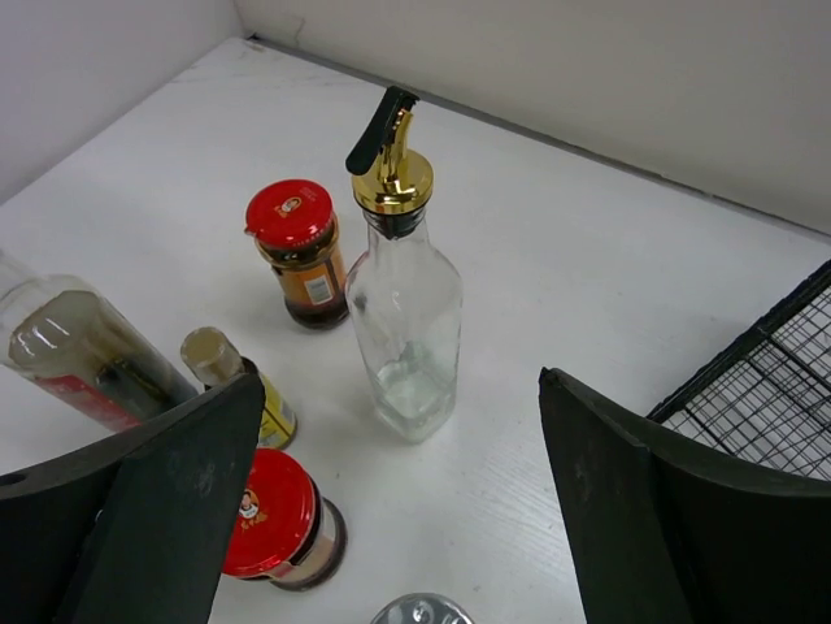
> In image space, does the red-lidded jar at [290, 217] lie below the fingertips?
no
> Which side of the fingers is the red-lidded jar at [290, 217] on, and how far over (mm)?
87 left
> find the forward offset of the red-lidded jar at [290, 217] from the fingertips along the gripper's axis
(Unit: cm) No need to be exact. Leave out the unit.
22
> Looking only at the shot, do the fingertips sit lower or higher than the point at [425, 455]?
higher
